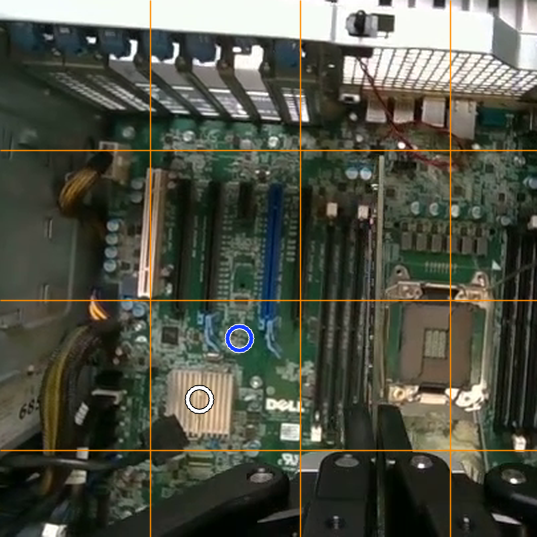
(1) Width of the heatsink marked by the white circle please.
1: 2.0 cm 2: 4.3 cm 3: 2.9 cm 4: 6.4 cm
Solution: 2
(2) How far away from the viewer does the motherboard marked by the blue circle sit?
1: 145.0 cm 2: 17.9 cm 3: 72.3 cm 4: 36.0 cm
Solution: 4
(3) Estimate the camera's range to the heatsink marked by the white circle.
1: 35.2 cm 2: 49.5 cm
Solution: 1
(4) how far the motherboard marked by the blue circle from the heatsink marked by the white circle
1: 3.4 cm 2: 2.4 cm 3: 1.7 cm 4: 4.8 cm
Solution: 4
